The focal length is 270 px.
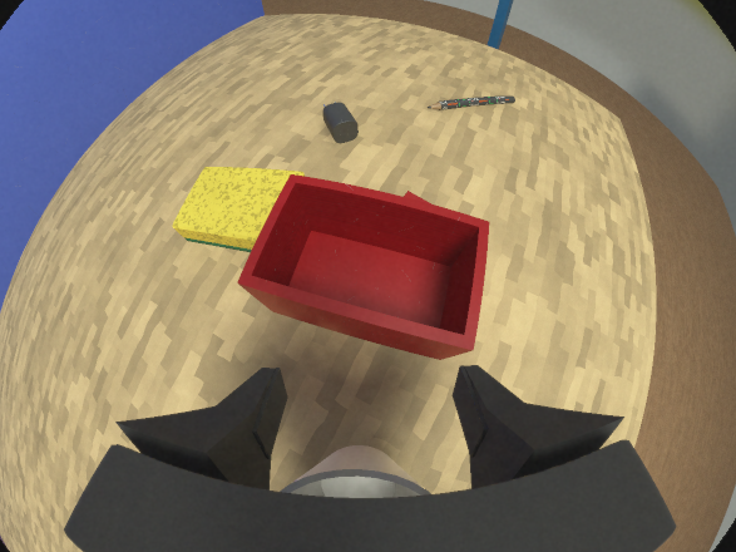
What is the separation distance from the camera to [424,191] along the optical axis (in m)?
0.232

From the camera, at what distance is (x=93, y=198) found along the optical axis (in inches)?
9.53

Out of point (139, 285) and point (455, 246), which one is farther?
point (139, 285)

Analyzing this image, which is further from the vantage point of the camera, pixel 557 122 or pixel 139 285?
pixel 557 122

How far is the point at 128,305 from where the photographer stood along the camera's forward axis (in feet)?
0.619

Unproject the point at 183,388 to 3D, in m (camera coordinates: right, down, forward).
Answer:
(-0.142, 0.086, 0.166)

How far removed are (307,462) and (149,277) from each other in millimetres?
211

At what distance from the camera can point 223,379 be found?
17.1cm

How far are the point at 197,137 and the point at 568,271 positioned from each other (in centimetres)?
43.7

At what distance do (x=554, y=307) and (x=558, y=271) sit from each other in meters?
0.036

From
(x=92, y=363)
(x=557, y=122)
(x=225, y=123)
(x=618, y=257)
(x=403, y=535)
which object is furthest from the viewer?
(x=557, y=122)

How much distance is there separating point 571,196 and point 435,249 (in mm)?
202

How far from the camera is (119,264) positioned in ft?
0.670

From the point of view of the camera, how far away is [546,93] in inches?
12.99

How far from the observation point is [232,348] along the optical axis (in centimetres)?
18.0

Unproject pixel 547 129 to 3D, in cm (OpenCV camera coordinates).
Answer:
(24.6, -20.2, 28.5)

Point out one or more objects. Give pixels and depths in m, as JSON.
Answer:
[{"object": "plug", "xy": [340, 122], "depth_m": 0.229}, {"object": "bin", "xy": [371, 266], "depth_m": 0.202}, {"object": "sponge", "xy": [230, 206], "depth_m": 0.193}, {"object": "marker", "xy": [472, 102], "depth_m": 0.279}]

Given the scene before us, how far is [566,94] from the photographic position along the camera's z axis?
0.341 metres
